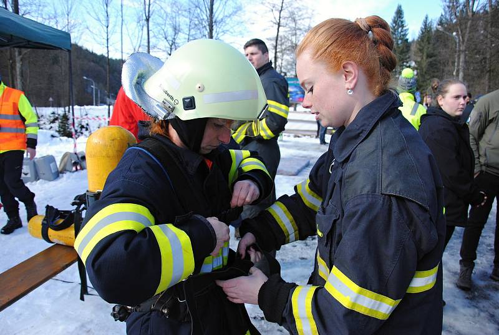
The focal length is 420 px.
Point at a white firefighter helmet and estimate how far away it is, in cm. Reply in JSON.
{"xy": [195, 83], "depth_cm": 119.9}
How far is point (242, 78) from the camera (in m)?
1.222
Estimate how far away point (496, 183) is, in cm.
271.2
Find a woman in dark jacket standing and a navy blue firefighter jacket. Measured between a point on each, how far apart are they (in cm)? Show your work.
Woman in dark jacket standing: pixel (453, 153), depth ≈ 229.9 cm
Navy blue firefighter jacket: pixel (161, 223), depth ≈ 111.9 cm
Gap across the image ≈ 136.4 cm
Depth gap = 229.9 − 111.9 = 118.0 cm
Total distance = √(gap across the image² + depth gap²) = √(136.4² + 118.0²) = 180.4 cm
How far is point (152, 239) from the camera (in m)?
0.991
